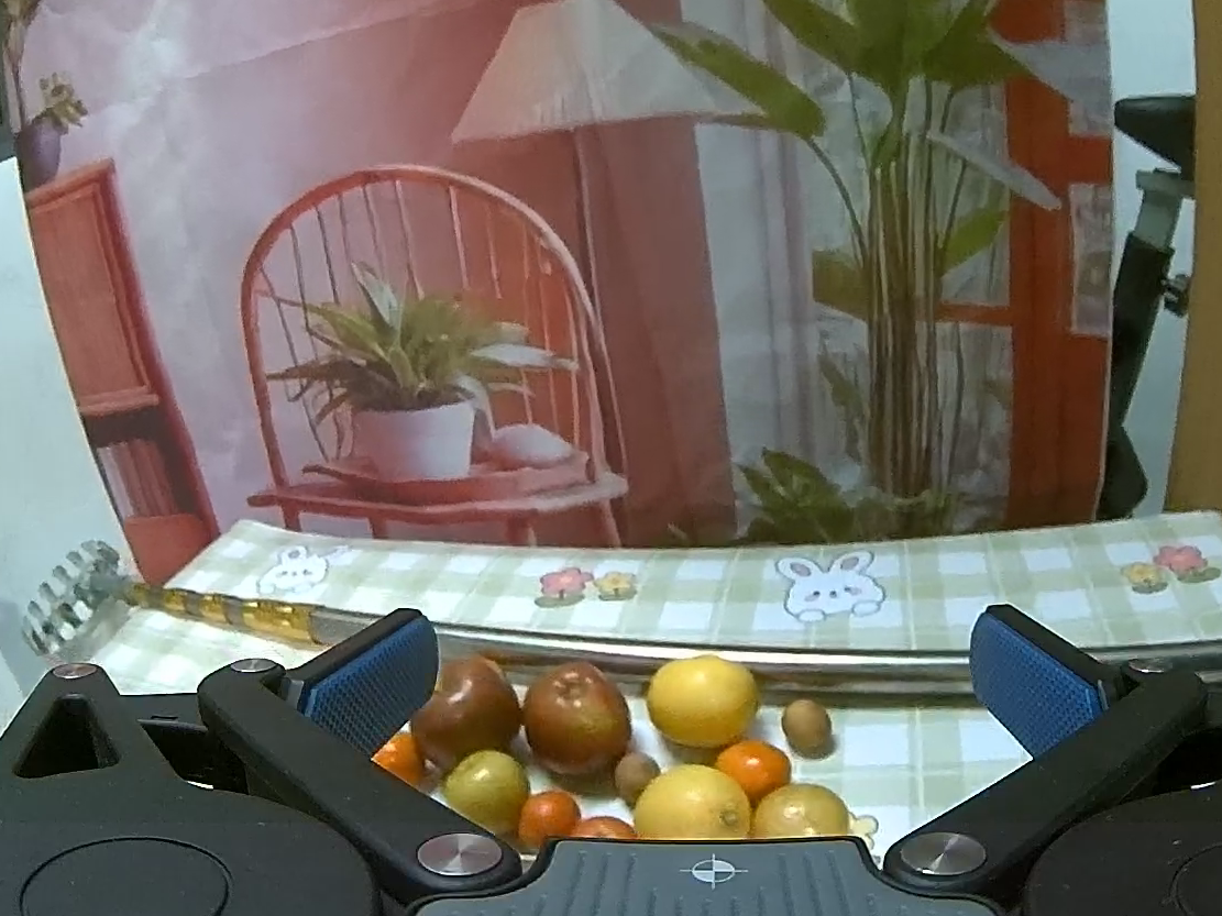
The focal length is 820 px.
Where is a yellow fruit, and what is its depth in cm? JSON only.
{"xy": [701, 702], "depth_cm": 42.2}
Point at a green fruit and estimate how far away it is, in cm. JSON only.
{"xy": [487, 786], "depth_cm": 37.6}
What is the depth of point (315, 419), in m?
0.83
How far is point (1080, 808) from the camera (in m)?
0.06
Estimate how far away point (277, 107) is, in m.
0.69
